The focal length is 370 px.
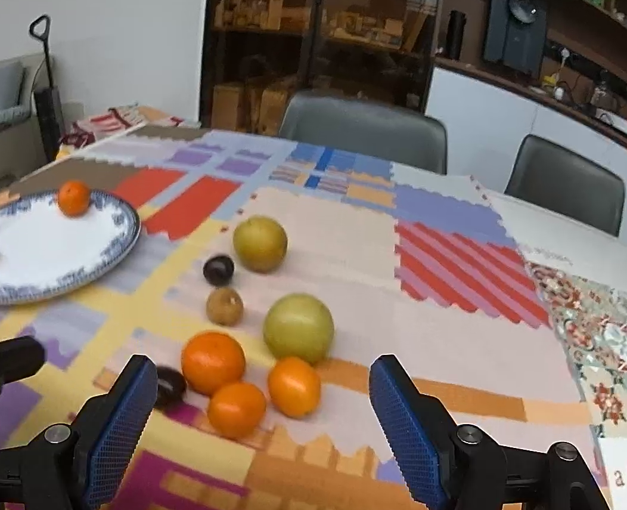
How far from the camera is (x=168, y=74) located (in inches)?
60.96

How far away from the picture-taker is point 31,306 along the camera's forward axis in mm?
234

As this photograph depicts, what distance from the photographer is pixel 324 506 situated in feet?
0.542

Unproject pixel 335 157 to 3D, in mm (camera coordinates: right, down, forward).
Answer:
(45, -183, 678)

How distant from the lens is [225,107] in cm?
137.3

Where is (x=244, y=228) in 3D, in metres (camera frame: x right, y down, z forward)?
(-0.059, -0.023, 0.315)

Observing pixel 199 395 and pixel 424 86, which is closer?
pixel 199 395

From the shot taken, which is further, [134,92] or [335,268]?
[134,92]

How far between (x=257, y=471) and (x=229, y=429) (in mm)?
30

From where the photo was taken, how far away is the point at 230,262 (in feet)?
0.994

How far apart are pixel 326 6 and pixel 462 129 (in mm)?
650

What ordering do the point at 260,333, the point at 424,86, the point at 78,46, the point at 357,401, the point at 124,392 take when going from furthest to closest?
the point at 78,46
the point at 424,86
the point at 260,333
the point at 357,401
the point at 124,392

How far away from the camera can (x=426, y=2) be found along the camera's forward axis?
102.7 centimetres

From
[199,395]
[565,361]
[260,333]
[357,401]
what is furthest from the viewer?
[565,361]

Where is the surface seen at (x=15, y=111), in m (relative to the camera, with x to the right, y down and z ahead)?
(-1.604, -0.819, 1.411)

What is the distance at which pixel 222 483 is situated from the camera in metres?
0.165

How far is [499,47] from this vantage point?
1.213m

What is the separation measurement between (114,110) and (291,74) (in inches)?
34.65

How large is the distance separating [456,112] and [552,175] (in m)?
0.416

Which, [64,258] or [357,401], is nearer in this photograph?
[357,401]

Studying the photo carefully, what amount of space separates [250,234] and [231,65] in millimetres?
1285

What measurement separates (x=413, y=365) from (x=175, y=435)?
17.7 cm

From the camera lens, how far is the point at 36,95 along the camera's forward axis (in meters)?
1.398
